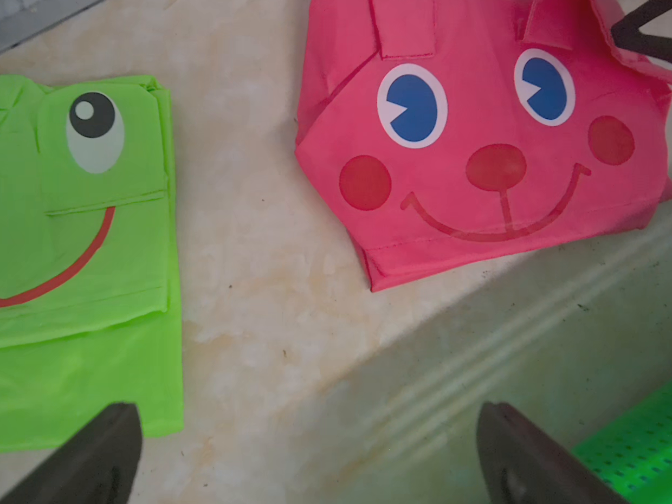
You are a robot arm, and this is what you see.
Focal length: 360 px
- Estimate the sideways and vertical offset of the cloth seen at (482, 143) from the gripper's line of sight.
[1] 5.0 inches to the right, 0.4 inches up [2] 5.0 inches to the left, 0.4 inches up
- 1
- Along the gripper's forward direction, how far do the fingertips have left to the cloth seen at (482, 143)?
[1] 1.5 inches [2] 6.9 inches [3] 3.2 inches
- 2
